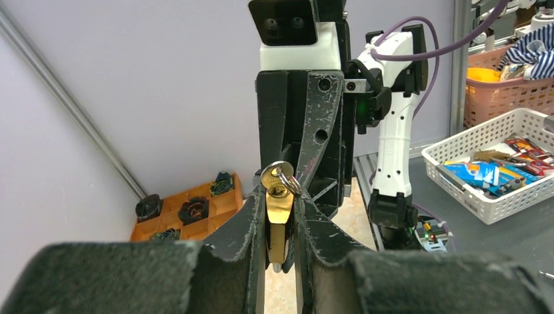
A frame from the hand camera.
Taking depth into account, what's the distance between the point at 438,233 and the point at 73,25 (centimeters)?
98.5 cm
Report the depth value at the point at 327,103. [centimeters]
18.2 cm
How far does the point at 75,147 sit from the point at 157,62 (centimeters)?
33.8 cm
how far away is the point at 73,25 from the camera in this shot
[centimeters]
70.7 cm
